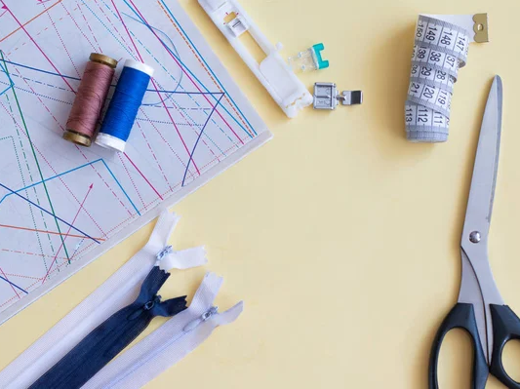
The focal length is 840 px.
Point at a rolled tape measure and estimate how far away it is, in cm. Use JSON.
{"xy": [438, 71], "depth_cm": 49.8}
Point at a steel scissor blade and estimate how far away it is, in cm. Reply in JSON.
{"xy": [486, 166], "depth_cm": 51.2}
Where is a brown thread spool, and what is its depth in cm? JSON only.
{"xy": [90, 99], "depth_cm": 49.7}
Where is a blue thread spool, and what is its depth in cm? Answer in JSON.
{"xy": [124, 105], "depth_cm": 49.5}
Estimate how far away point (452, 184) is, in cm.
52.0
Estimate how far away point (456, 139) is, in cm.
52.0
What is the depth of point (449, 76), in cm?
50.0
